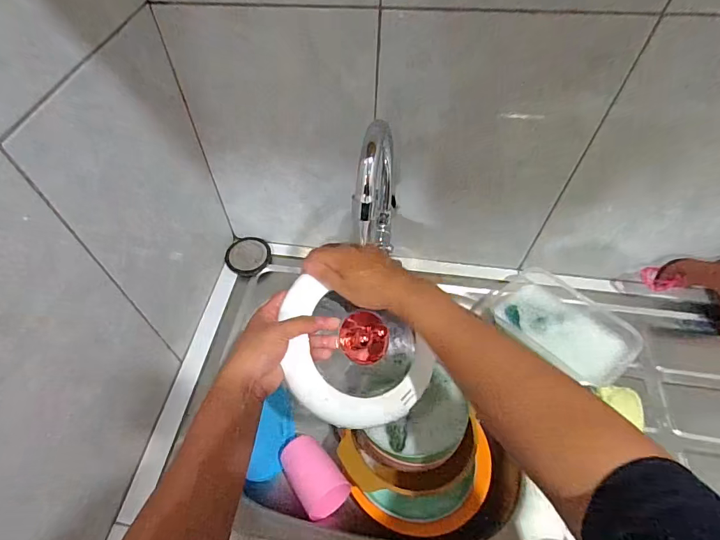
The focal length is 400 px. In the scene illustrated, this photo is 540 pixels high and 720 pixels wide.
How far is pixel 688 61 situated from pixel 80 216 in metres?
0.598

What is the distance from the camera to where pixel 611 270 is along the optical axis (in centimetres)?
66.8

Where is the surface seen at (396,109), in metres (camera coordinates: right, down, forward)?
(0.041, -0.189, 0.481)

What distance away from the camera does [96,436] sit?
0.409 m

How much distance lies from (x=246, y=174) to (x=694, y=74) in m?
0.535

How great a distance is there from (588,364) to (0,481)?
64.8cm

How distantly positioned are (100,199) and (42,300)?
11.0 centimetres

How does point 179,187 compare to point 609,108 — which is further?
point 179,187

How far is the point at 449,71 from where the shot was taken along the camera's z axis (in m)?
0.454

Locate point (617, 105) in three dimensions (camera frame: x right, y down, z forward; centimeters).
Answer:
(26.9, -17.3, 45.1)

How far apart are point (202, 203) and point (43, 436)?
35.5 cm

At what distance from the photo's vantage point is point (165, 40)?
1.448ft

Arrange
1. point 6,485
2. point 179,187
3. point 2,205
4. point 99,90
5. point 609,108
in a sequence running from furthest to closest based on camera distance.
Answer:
point 179,187 > point 609,108 > point 99,90 > point 6,485 > point 2,205

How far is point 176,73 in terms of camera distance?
0.471m

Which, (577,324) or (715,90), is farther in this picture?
(577,324)

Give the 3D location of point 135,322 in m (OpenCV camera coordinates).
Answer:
(-0.266, 0.061, 0.452)

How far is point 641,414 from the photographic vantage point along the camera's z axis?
21.60 inches

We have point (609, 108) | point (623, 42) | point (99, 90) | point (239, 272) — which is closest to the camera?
point (99, 90)

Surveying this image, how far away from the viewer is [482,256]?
0.679m

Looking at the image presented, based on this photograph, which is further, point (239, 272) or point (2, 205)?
point (239, 272)

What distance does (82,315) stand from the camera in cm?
36.9

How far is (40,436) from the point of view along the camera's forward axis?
33.8cm

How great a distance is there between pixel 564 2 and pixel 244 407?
1.580 ft
